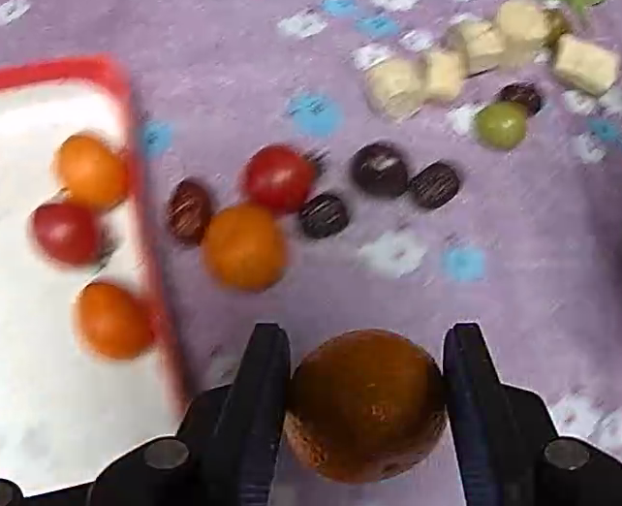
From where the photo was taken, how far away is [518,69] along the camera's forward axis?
12.83 inches

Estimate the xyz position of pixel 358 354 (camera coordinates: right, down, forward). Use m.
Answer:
(0.009, 0.020, 0.118)

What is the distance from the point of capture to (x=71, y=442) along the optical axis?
0.734ft

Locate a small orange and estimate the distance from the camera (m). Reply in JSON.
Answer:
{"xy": [367, 407], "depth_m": 0.110}

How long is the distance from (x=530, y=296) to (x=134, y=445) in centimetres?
18.9

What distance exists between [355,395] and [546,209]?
215mm

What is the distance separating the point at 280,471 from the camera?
23.0 cm

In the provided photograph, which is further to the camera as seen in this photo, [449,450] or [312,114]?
[312,114]

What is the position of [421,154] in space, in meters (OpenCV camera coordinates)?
(0.056, -0.050, 0.298)

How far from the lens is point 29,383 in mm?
231

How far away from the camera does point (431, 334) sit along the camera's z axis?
10.18 inches

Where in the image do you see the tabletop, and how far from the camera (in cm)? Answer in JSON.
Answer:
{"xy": [221, 18], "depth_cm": 32.9}

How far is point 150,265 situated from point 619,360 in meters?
0.22

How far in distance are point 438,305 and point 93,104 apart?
20.0 centimetres

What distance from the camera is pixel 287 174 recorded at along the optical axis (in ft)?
0.85

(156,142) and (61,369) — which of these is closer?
(61,369)

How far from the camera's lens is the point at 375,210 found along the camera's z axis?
0.28 m

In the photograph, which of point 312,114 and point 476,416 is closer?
point 476,416

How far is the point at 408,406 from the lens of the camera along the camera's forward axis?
111 millimetres
